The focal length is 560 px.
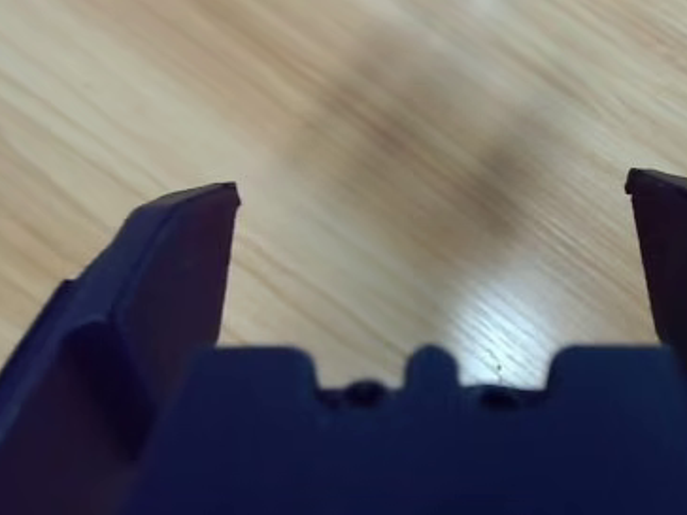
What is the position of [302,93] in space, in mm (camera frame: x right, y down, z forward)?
(-18, -74, 255)

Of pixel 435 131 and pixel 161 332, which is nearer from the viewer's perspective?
pixel 161 332

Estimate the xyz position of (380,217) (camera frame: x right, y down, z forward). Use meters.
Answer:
(0.016, -0.018, 0.251)

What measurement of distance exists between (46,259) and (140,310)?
0.714 ft

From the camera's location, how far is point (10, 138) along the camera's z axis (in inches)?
10.91

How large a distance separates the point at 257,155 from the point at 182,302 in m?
0.169

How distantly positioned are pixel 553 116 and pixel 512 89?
0.073ft

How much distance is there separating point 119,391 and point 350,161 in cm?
18.2

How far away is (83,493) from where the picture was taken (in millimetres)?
78

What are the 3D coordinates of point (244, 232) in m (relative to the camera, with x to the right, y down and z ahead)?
(-0.044, -0.011, 0.261)

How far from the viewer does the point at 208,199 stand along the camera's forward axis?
111 mm

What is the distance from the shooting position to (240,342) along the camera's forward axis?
0.264m

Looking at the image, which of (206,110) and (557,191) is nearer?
(557,191)

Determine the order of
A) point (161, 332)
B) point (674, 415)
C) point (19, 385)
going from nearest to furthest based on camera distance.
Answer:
1. point (674, 415)
2. point (19, 385)
3. point (161, 332)

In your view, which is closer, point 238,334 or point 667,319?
point 667,319

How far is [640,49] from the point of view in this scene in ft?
0.753

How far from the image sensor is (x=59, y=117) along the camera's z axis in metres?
0.273

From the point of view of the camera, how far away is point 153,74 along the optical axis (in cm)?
26.6

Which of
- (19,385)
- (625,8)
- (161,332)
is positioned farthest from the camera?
(625,8)

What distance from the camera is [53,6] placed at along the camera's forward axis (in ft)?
0.894

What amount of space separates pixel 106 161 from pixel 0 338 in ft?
0.303

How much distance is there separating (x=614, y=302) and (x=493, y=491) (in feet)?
0.711

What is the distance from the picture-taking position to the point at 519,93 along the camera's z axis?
0.239 metres
